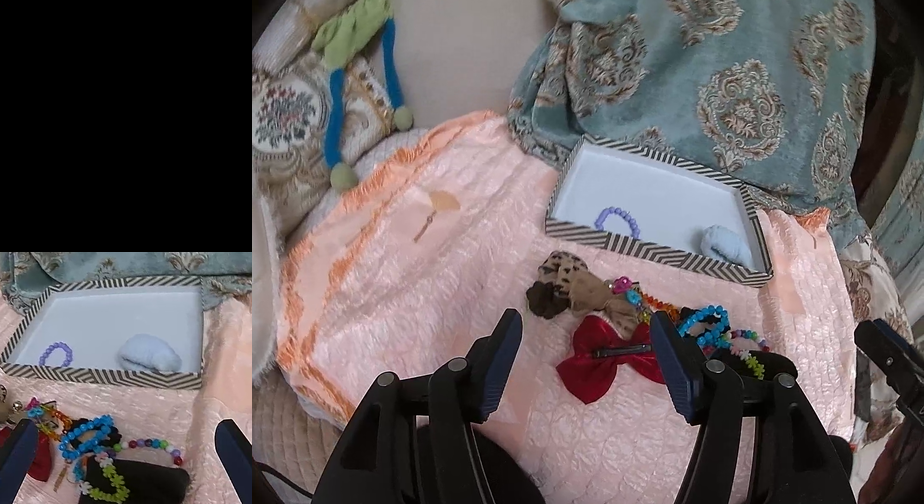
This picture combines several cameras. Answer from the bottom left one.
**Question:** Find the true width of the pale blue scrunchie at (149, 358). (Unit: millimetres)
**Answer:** 51 mm

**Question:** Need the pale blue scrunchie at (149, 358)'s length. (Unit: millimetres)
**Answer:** 84 mm

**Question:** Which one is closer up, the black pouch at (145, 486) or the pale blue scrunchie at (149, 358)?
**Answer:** the black pouch

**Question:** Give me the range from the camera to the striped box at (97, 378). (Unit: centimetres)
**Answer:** 34.8 cm

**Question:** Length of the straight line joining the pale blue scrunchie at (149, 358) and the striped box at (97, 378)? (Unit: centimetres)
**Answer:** 8.0 cm

